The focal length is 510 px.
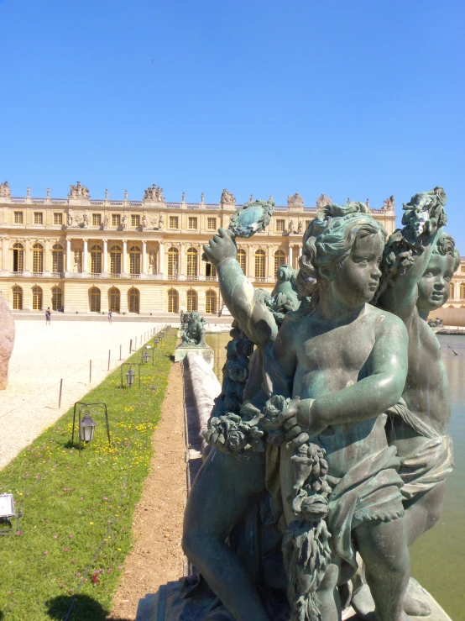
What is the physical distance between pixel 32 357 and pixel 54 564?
12.6 metres

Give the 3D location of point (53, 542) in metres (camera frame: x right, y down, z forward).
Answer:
(-1.43, 1.85, 4.06)

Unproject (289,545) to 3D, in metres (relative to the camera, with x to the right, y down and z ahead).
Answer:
(0.19, 0.76, 1.65)

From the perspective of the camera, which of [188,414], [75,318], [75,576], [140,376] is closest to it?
[75,576]

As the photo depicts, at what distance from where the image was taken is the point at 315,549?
157 centimetres

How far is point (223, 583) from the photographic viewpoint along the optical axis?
1910 millimetres

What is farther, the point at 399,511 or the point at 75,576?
the point at 75,576

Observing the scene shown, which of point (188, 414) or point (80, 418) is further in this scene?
point (188, 414)

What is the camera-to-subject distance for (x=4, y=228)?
50.9 meters

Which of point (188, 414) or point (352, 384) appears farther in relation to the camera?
point (188, 414)

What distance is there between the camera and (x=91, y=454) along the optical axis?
6.32m

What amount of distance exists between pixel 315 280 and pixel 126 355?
16002 millimetres

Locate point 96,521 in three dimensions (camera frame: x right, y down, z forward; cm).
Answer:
(-121, 186, 448)

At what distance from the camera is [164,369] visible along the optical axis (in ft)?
47.0

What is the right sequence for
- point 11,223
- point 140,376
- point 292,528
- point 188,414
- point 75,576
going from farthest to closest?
point 11,223 > point 140,376 > point 188,414 > point 75,576 > point 292,528

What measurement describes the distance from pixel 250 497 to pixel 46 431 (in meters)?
6.03

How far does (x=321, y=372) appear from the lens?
1729 millimetres

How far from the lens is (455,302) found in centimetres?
5191

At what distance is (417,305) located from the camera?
2.06 m

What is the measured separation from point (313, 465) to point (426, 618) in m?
1.06

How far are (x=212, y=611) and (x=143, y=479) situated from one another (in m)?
3.79

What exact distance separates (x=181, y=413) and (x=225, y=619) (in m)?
7.31

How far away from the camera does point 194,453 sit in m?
6.40
